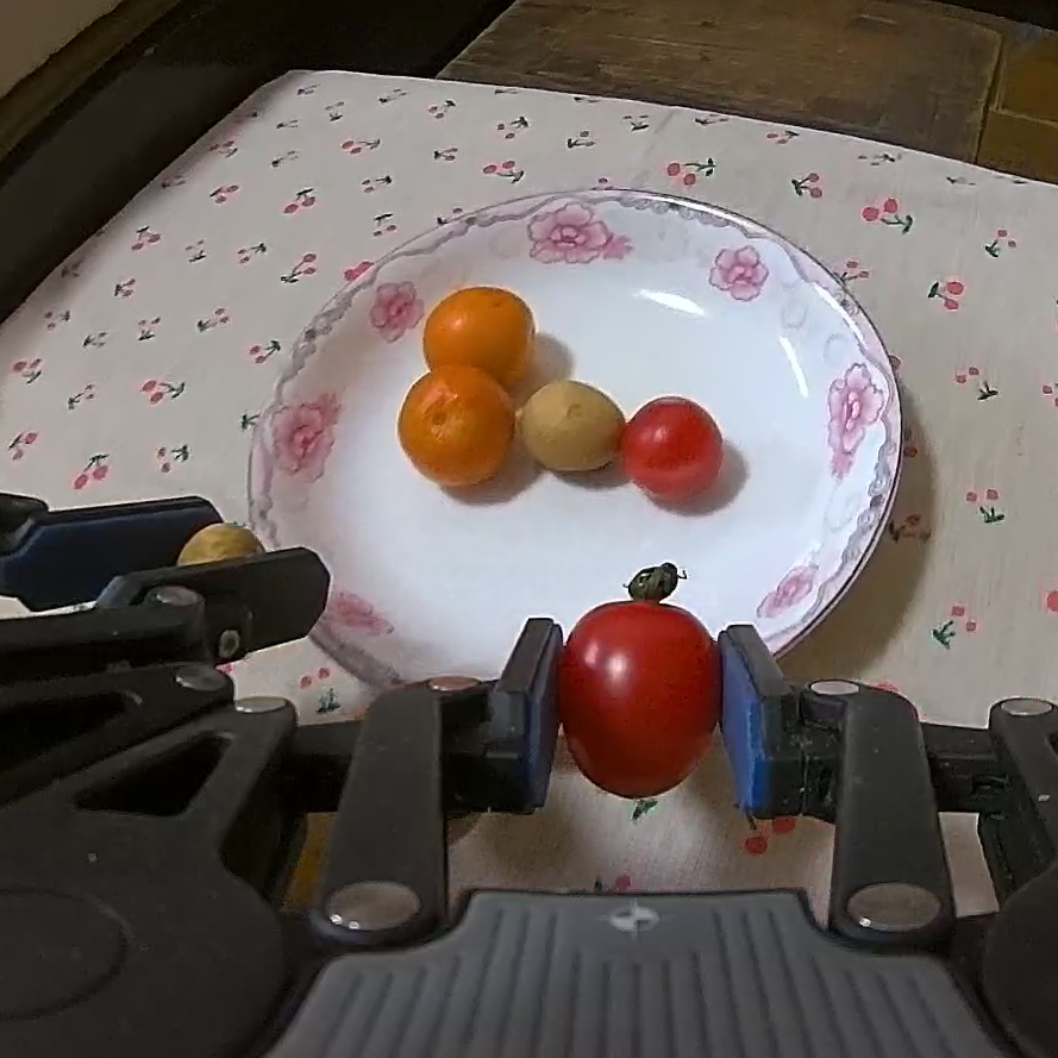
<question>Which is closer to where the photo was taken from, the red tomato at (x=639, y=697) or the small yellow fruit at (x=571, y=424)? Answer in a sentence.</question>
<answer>When the red tomato at (x=639, y=697) and the small yellow fruit at (x=571, y=424) are compared by distance to the camera, the closer is the red tomato.</answer>
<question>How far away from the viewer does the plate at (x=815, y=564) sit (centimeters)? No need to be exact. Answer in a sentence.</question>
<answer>The plate at (x=815, y=564) is at a depth of 22 centimeters.</answer>
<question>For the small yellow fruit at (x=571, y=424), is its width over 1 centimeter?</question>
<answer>Yes</answer>
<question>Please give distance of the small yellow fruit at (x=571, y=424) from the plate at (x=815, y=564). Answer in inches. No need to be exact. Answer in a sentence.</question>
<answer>Between the small yellow fruit at (x=571, y=424) and the plate at (x=815, y=564), the distance is 3 inches.</answer>
